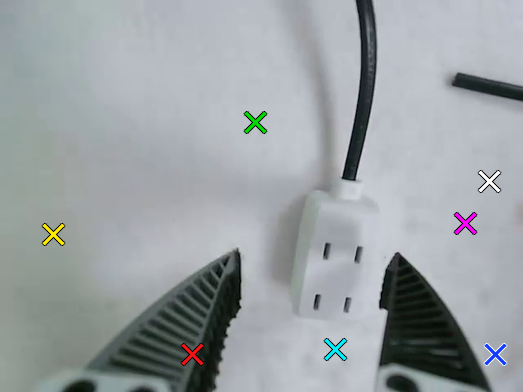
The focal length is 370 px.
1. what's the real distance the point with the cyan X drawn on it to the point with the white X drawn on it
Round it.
0.10 metres
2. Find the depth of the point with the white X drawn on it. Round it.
0.14 metres
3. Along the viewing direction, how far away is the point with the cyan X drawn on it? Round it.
0.17 metres
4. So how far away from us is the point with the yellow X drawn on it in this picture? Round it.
0.16 metres
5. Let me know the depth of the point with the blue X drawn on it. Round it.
0.17 metres
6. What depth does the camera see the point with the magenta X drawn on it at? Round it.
0.15 metres
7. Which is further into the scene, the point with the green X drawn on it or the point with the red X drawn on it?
The point with the green X drawn on it
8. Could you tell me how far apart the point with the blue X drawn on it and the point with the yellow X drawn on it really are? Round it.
0.20 metres
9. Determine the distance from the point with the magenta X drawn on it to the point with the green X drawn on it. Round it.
0.09 metres
